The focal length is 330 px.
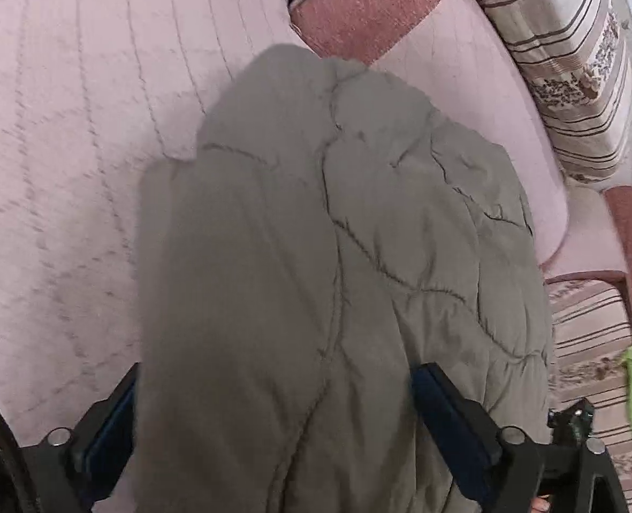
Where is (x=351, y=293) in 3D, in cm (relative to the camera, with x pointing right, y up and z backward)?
(1.4, -1.4, -12.3)

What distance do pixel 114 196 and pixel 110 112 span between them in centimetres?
4.6

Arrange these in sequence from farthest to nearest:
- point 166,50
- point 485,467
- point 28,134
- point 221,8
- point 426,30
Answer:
1. point 426,30
2. point 221,8
3. point 166,50
4. point 28,134
5. point 485,467

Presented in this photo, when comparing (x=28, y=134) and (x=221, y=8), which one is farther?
(x=221, y=8)

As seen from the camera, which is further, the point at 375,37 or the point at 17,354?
the point at 375,37

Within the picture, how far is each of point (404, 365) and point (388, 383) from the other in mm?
10

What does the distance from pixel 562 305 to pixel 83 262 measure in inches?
38.42

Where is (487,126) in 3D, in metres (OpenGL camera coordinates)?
(0.248, 0.187, -0.400)

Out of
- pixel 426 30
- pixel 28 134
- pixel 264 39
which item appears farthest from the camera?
pixel 426 30

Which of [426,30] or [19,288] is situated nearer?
[19,288]

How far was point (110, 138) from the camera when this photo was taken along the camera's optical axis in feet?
0.399

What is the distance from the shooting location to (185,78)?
0.534 feet

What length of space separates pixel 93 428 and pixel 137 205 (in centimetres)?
9.5

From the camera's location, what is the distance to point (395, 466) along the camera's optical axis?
97mm

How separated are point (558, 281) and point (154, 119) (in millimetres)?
965

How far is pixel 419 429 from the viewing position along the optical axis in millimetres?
106

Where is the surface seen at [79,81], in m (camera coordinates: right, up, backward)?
(-0.111, 0.088, -0.112)

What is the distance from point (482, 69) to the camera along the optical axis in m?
0.344

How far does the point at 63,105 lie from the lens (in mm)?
105

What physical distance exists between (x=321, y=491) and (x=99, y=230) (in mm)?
127

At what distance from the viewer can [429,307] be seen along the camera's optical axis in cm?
13.1

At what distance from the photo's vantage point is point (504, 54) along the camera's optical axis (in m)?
0.354

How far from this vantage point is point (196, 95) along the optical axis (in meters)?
0.167
